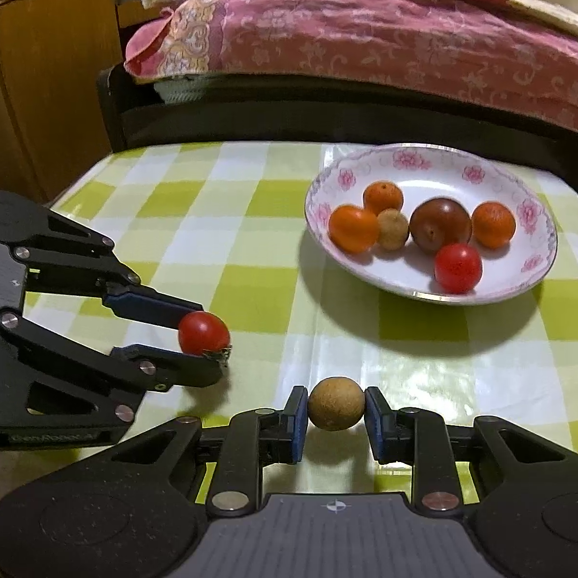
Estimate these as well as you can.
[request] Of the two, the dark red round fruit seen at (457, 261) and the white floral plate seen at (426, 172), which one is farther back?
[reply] white floral plate
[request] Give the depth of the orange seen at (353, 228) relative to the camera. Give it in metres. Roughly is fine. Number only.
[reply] 0.22
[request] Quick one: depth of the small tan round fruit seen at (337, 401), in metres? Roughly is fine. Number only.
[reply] 0.14
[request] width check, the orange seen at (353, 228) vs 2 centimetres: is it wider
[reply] yep
